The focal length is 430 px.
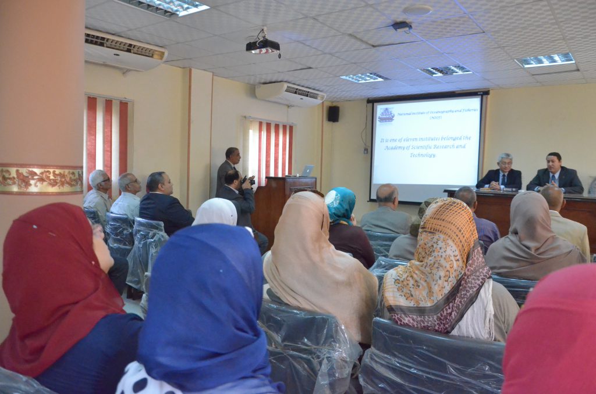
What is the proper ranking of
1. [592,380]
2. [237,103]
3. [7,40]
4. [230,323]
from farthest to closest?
[237,103] → [7,40] → [230,323] → [592,380]

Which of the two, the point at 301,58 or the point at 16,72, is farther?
the point at 301,58

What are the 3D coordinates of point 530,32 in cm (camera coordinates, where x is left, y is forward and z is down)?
(-234, 432, -166)

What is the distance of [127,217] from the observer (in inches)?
151

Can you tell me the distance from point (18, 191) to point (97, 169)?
8.30ft

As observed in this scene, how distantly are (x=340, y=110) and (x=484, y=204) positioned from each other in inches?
183

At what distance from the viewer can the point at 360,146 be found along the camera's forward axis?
8.86 metres

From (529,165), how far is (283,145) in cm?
424

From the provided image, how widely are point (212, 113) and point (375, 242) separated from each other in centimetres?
431

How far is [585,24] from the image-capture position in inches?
159

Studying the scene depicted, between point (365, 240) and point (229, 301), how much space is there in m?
1.84

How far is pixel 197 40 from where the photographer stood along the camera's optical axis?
496 cm

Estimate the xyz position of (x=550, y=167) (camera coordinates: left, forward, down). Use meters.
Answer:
(-3.32, 5.64, -0.39)

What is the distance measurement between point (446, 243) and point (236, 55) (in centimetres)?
473

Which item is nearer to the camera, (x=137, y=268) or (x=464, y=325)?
(x=464, y=325)

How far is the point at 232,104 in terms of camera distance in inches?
279

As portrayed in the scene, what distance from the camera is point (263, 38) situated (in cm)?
444

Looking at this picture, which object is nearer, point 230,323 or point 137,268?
point 230,323

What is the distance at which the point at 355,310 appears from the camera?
6.07 ft

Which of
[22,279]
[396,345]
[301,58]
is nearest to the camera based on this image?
[22,279]

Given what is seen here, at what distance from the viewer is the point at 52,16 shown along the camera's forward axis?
243 cm

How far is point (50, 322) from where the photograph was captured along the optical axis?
1.09 meters

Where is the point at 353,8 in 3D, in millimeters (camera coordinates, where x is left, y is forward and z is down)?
(-500, 3900, -1718)
